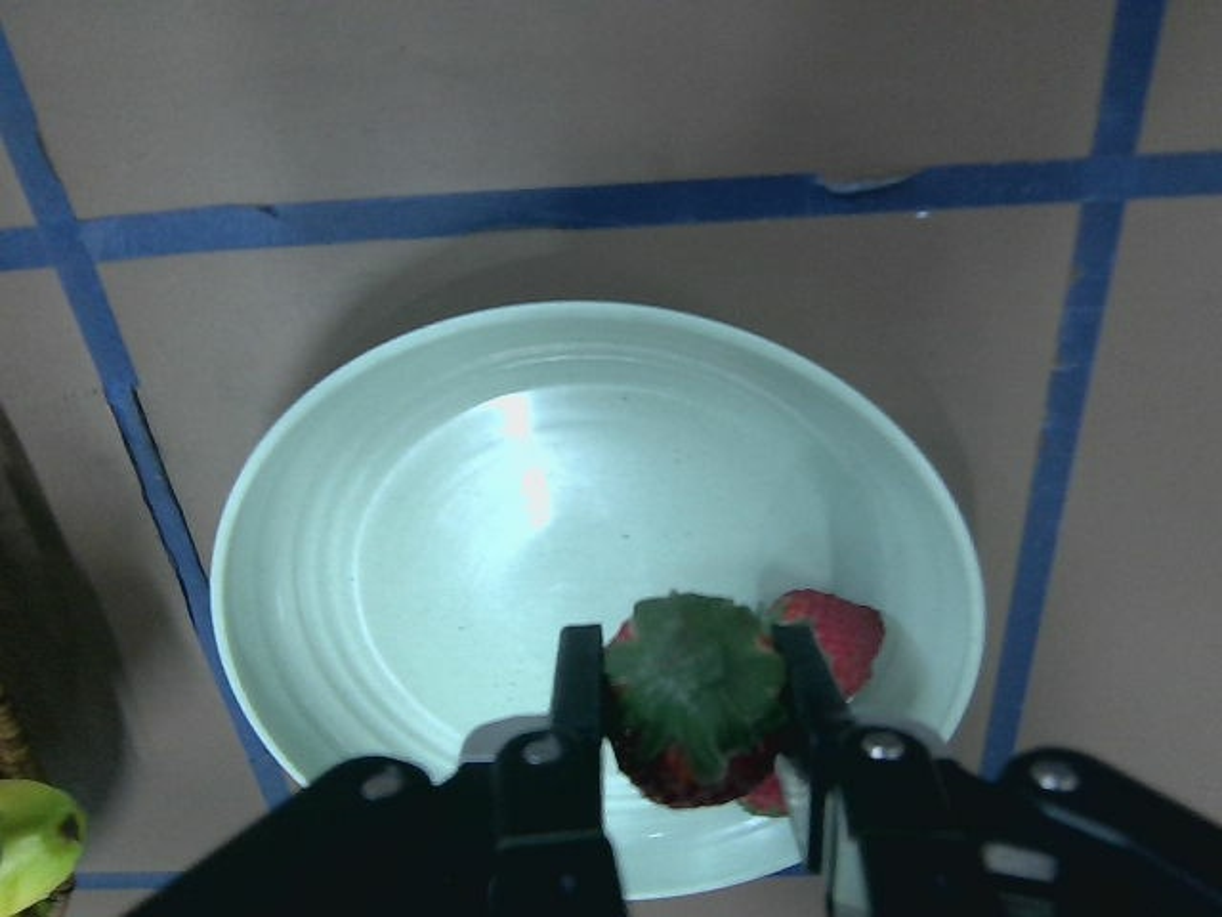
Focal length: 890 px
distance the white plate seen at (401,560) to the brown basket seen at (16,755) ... 0.12 meters.
